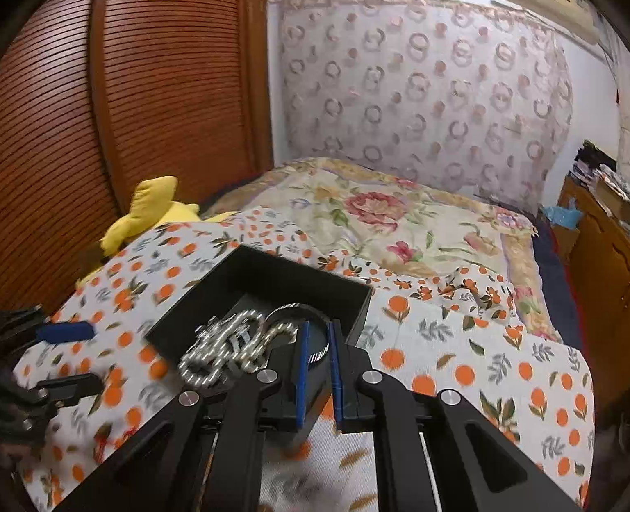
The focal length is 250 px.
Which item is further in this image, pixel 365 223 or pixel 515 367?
pixel 365 223

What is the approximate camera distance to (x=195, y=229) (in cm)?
36.4

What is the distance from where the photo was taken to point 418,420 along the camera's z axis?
62 mm

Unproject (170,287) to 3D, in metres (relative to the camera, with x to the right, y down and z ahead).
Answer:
(-0.173, 0.037, 0.265)

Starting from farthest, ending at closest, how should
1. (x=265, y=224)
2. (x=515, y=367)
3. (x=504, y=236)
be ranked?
(x=504, y=236) → (x=265, y=224) → (x=515, y=367)

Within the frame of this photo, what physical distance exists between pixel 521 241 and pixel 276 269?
1.069 m

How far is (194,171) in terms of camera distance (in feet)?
2.981

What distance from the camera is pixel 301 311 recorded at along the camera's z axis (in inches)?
8.75

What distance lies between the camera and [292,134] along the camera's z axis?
2.041 m

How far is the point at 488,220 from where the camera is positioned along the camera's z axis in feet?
3.037

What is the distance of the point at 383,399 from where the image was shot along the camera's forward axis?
6.6cm

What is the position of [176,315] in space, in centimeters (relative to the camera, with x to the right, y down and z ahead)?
(-10.9, 4.5, 17.3)

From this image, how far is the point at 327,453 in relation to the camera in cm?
13.6

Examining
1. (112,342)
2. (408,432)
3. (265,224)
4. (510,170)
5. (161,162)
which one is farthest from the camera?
(510,170)

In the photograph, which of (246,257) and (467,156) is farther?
(467,156)

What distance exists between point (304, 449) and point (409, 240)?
768 mm

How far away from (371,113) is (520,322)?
1.715m

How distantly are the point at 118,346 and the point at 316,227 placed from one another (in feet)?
2.391

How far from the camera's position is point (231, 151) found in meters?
1.063

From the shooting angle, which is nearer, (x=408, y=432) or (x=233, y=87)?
(x=408, y=432)

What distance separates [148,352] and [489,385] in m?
0.322

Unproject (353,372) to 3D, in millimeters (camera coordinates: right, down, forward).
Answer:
(14, 41, 82)

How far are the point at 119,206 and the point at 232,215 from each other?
1.484 ft
